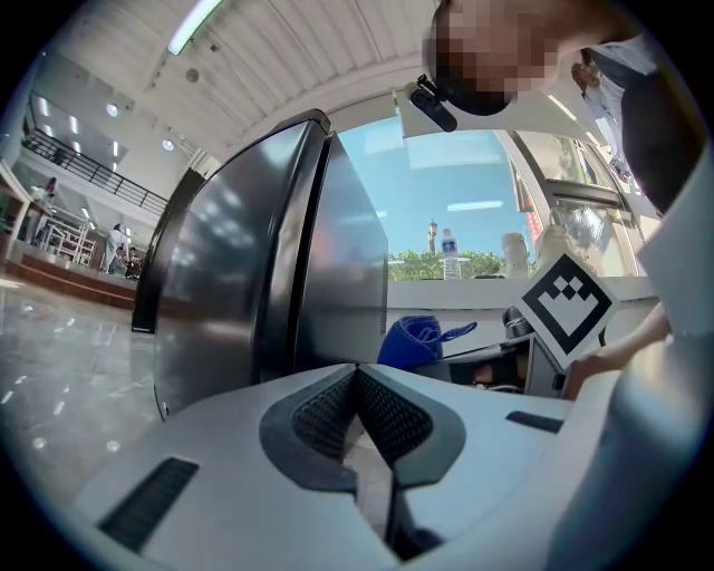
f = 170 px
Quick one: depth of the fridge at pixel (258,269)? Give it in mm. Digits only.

114

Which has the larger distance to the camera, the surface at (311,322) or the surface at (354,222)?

surface at (354,222)

